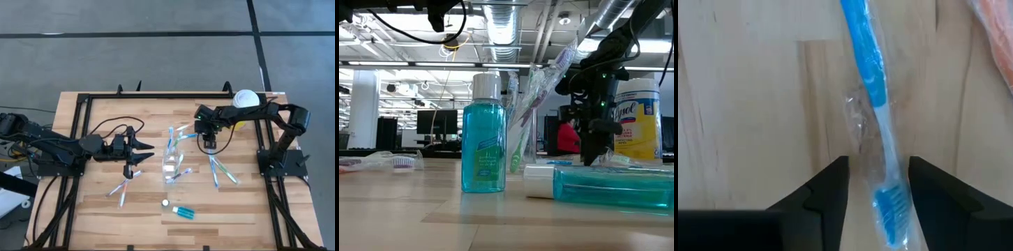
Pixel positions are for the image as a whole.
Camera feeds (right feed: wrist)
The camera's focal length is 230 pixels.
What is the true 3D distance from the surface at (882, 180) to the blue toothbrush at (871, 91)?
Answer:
0.044 m
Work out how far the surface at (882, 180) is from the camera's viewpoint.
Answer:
0.111 m
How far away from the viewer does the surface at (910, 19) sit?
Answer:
0.103 m
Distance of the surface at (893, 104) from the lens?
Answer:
0.107 m
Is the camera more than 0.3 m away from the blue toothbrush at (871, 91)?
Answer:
No
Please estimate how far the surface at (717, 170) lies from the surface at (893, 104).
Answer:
0.088 m
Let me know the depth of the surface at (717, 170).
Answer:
0.108 m
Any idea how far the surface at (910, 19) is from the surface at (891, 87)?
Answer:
0.032 m
